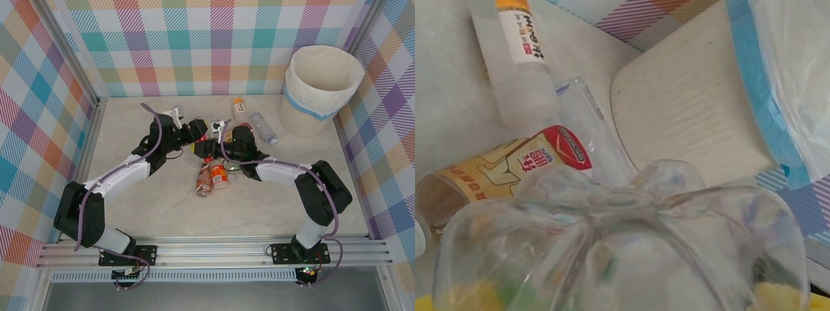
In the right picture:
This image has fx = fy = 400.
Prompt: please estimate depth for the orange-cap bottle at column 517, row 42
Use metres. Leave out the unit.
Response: 0.371

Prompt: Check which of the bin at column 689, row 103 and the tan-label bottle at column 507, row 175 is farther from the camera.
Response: bin

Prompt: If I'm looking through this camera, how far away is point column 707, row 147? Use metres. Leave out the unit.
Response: 0.492

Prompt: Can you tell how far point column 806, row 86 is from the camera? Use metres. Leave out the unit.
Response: 0.399

